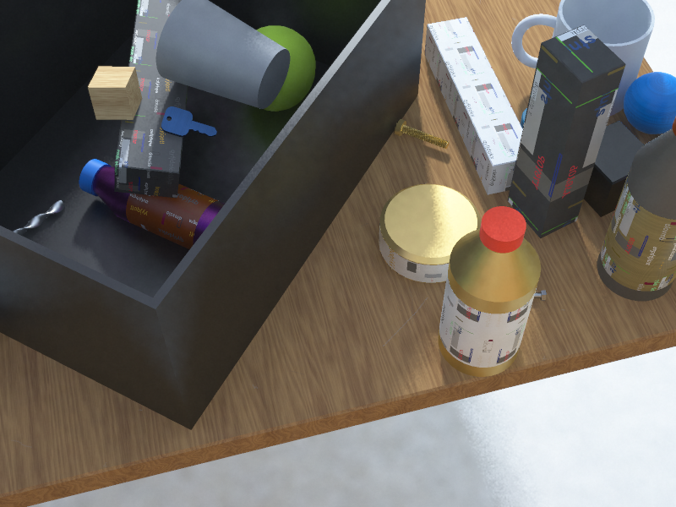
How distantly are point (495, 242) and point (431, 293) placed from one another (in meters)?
0.165

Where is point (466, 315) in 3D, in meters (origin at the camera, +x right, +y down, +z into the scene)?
(0.092, 0.045, 0.701)

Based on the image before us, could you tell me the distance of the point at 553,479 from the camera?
160.9 centimetres

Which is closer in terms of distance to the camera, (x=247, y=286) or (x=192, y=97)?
(x=247, y=286)

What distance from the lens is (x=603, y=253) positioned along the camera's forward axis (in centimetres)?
80.0

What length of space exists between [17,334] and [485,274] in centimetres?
37.2

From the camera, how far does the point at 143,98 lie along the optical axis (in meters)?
0.804

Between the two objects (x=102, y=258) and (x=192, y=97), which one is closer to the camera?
(x=102, y=258)

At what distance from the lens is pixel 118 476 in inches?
28.75

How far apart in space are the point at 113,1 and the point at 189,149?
174mm

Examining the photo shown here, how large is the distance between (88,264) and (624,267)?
44.2 cm

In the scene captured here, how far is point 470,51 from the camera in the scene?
91.9 cm

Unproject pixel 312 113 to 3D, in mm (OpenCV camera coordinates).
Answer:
(-19, -102, 708)

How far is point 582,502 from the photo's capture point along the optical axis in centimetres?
158.6

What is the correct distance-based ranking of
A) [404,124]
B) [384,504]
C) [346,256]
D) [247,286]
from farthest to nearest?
[384,504], [404,124], [346,256], [247,286]

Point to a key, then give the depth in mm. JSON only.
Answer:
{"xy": [183, 123], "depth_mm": 791}

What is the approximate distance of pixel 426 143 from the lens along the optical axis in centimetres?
90.5

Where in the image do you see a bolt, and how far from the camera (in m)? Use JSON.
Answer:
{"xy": [419, 134], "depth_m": 0.898}

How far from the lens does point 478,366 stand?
748 mm
